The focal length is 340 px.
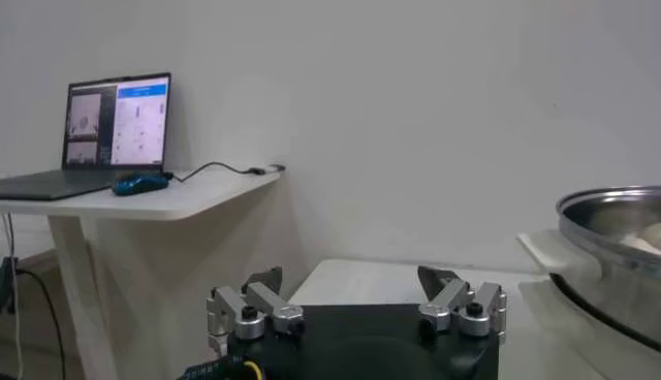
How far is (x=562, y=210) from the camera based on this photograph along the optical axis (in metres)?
0.37

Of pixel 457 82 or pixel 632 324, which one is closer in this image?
pixel 632 324

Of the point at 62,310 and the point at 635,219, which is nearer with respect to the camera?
the point at 635,219

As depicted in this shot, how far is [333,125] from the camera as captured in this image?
741mm

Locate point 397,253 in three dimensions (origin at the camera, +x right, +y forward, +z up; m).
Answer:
(0.141, 0.753, -0.133)

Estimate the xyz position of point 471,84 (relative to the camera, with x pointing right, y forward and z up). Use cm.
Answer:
(25.9, 63.5, 20.5)

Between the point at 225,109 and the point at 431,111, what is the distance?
1.581ft

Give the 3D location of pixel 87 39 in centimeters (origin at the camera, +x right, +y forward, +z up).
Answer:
(-67.5, 91.9, 42.0)

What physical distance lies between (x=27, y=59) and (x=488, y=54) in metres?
1.27

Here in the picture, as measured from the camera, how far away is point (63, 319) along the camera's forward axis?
1111mm

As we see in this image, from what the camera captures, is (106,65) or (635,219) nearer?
(635,219)

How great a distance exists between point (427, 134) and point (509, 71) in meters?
0.18

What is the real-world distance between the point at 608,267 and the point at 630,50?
0.48 metres

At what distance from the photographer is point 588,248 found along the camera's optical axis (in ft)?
0.96

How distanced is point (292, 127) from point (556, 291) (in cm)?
59.4

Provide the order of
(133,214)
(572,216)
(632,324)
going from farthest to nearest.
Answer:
(133,214) → (572,216) → (632,324)

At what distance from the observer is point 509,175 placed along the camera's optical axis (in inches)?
25.41

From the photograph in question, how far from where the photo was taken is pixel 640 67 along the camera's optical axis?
1.795 ft

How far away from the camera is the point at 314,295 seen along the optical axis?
63.8cm

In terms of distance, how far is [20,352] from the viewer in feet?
3.49

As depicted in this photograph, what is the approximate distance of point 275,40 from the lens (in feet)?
2.45

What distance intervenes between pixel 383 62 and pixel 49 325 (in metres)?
1.31

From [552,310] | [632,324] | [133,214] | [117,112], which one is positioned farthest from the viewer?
[117,112]
